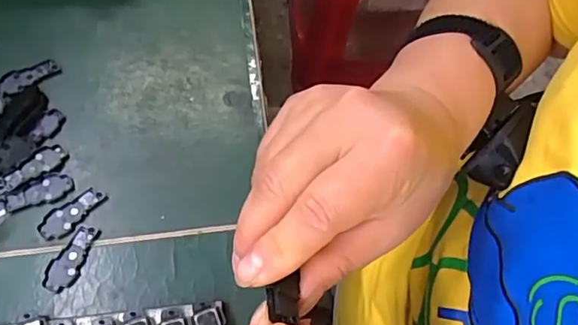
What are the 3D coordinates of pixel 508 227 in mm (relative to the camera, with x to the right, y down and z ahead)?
(107, 32, 253)

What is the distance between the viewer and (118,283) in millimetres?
285

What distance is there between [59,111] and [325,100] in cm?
19.5

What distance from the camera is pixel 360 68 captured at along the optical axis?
1063 millimetres

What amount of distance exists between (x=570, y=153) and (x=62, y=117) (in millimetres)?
282

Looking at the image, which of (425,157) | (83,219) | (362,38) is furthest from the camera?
(362,38)

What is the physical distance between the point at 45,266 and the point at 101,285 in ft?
0.108

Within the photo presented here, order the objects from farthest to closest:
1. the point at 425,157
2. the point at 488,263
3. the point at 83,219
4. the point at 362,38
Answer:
1. the point at 362,38
2. the point at 83,219
3. the point at 488,263
4. the point at 425,157

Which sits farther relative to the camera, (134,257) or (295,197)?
(134,257)

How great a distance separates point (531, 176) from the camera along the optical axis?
0.829ft

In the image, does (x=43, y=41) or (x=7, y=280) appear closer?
(x=7, y=280)

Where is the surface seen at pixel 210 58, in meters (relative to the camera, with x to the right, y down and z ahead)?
(-0.051, -0.068, 0.338)

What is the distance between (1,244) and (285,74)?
987 millimetres

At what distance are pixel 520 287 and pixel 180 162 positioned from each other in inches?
7.70

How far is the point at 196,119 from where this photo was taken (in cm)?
32.3

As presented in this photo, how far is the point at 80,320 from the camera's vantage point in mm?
269

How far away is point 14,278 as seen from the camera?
28.5 centimetres

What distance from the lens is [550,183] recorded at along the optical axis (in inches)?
9.41

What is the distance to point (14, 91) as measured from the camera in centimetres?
33.0

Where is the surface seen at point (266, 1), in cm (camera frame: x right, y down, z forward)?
(-5.6, -39.8, 128.6)

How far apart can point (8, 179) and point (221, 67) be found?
14.2 cm

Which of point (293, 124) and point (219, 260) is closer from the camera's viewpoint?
point (293, 124)

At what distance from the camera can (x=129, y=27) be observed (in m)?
0.352
